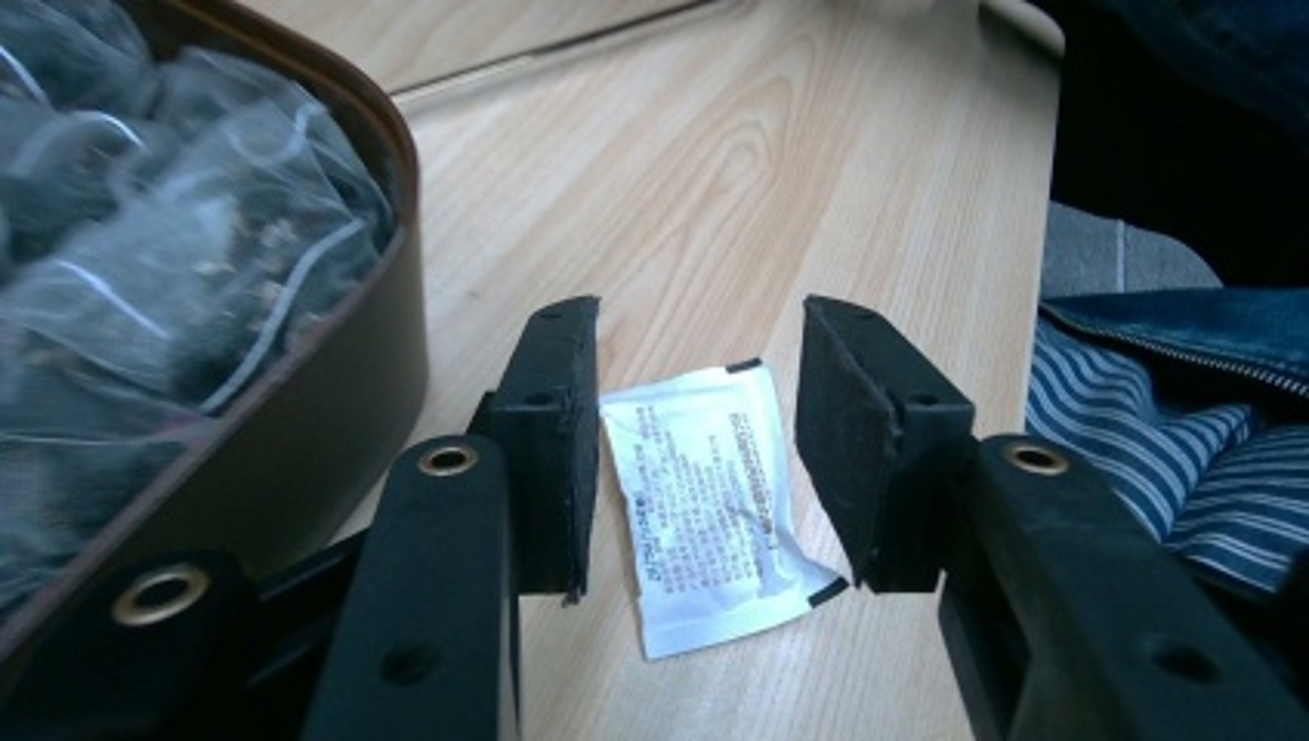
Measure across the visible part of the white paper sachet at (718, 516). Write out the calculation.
Actual size ≈ 6.7 cm
Endpoints: (681, 379), (750, 635)
Size in the image = √((750 − 681)² + (635 − 379)²) = 265 px
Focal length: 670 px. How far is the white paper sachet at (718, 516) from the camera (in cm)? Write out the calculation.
Distance from the camera = focal length × actual size ÷ size in the image = 670 × 6.7 ÷ 265 = 16.9 cm
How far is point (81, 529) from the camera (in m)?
0.084
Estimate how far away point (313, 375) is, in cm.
10.1
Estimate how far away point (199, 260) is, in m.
0.107
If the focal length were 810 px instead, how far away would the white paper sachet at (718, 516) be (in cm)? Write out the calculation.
Distance from the camera = focal length × actual size ÷ size in the image = 810 × 6.7 ÷ 265 = 20.5 cm
